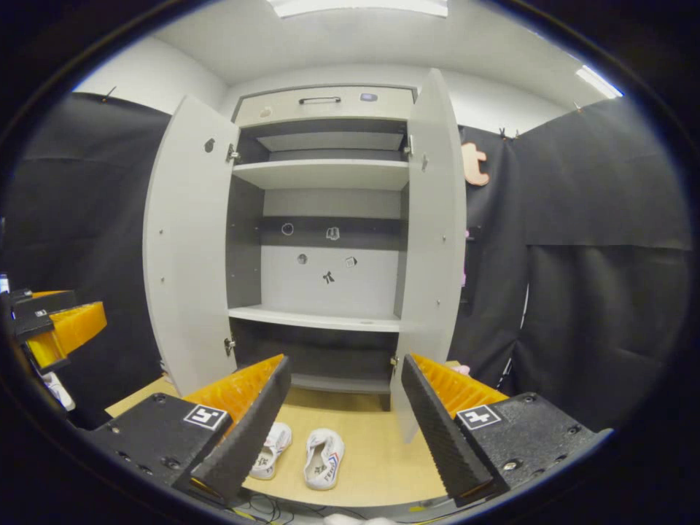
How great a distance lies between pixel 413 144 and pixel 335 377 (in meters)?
0.722

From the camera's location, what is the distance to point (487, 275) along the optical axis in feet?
3.372

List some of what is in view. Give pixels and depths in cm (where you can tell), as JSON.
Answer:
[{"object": "pale grey shoe cabinet", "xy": [319, 319], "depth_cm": 58.8}, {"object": "cable", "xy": [272, 513]}]

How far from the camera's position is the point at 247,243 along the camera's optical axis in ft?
2.286

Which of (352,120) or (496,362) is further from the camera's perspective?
(496,362)

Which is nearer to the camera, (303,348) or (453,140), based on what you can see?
(453,140)

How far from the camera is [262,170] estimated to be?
1.850 ft

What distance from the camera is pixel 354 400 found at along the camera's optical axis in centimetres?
62.0

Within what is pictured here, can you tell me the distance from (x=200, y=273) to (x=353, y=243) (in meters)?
0.500

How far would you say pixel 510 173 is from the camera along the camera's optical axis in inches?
38.23

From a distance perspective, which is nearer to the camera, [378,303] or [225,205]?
[225,205]

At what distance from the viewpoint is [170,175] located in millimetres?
312

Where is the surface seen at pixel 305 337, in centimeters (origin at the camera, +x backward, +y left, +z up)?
(-82.7, 16.8, -32.2)

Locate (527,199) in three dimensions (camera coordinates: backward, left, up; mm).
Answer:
(-935, -945, 387)

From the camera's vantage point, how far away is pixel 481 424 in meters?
0.056

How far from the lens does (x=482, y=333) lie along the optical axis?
104.6 centimetres

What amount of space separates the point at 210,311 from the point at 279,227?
0.434m

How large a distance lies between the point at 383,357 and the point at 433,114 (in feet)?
2.541
